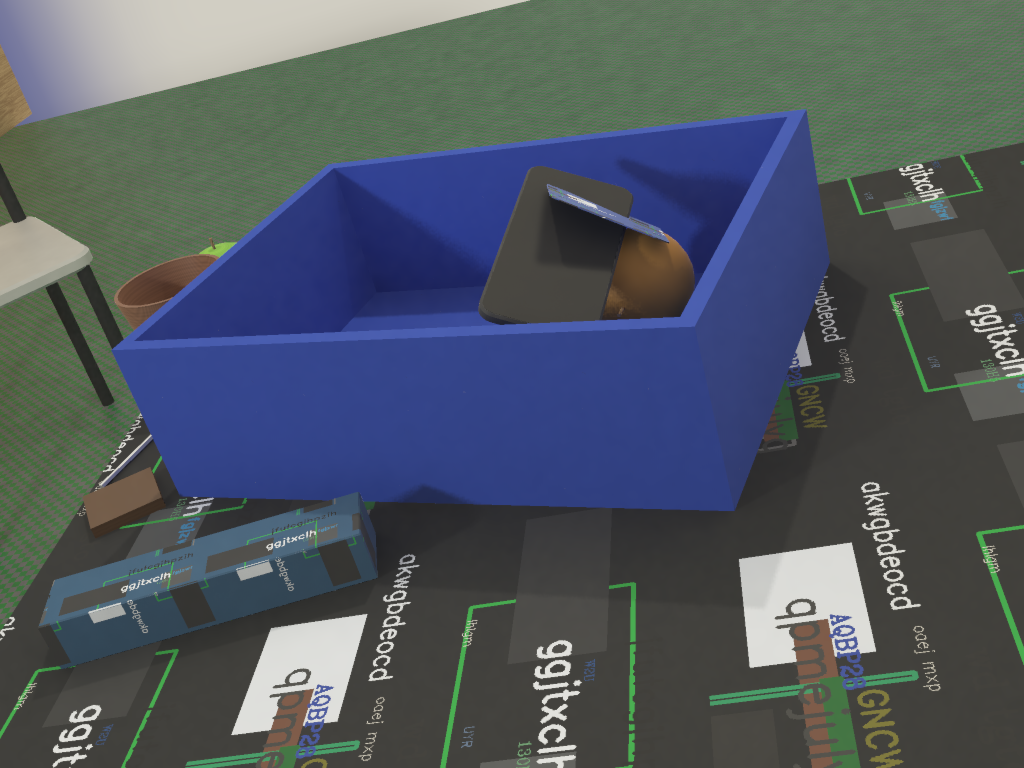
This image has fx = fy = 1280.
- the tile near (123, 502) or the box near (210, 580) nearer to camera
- The box
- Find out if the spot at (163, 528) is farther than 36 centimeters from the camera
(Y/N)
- Y
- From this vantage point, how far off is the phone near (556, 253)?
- 85 centimeters
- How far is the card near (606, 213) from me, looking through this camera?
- 86 centimeters
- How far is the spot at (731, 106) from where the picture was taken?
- 352 centimeters
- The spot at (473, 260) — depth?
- 105 centimeters
